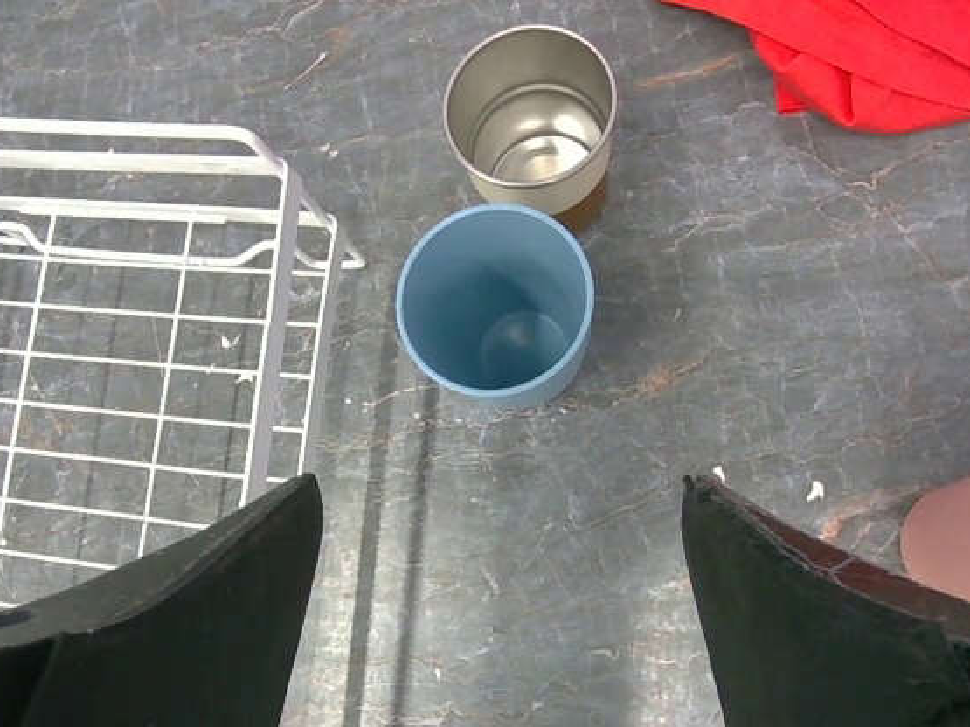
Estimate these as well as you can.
(1) Under 0.14 meters from my fingertips to the blue tumbler?
A. No
B. Yes
Solution: A
